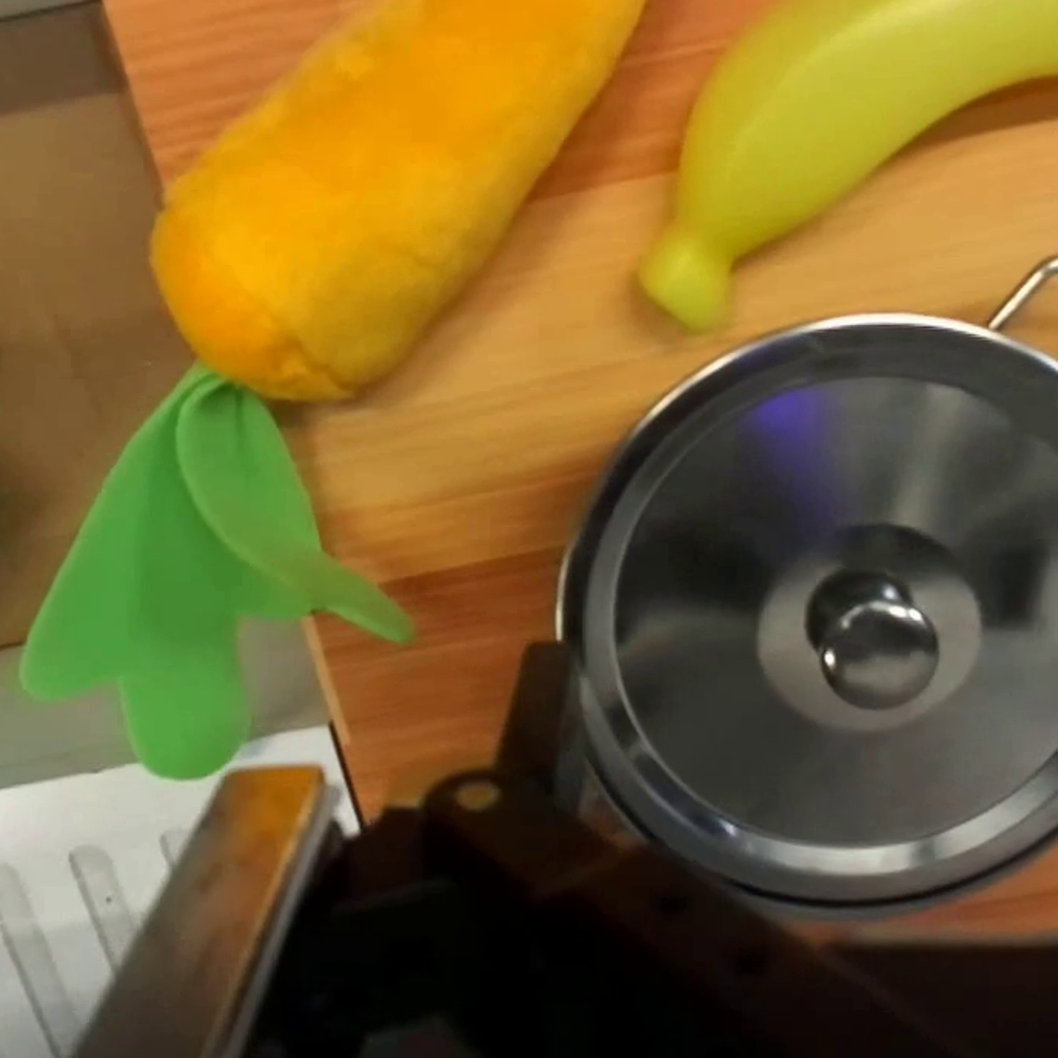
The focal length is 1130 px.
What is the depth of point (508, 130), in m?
0.16
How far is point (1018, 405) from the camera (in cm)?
17.2
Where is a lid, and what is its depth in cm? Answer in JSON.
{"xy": [867, 606], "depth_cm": 18.0}
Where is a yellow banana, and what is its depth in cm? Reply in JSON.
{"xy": [847, 71], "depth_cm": 16.8}
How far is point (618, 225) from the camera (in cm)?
19.3
